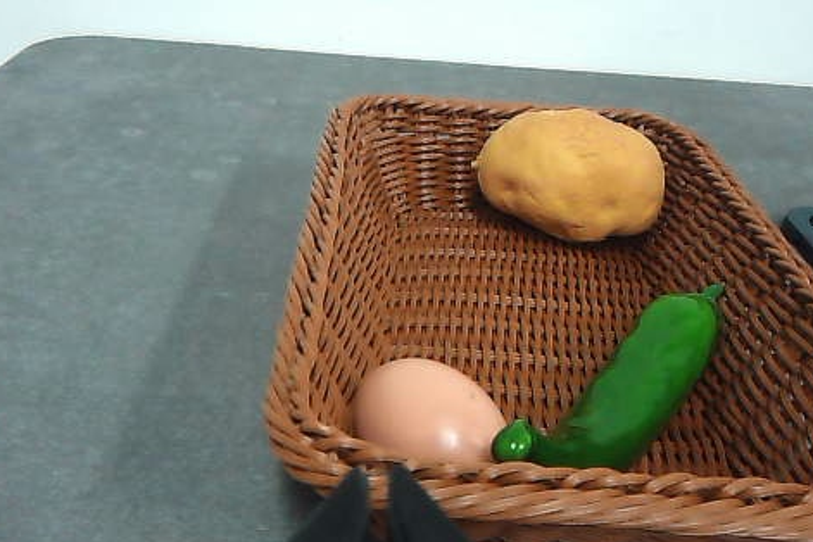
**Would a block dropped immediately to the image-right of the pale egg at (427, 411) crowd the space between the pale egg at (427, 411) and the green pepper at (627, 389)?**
Yes.

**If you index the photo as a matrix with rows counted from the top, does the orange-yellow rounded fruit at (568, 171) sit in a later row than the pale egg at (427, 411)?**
No.

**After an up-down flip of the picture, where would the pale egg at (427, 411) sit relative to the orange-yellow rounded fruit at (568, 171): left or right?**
Left.

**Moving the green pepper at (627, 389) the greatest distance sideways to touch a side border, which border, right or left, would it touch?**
Left.

